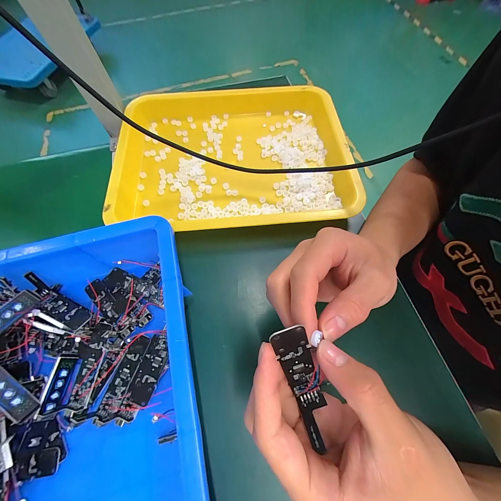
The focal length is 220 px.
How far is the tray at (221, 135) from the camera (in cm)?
33.1
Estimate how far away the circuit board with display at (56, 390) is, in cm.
21.1
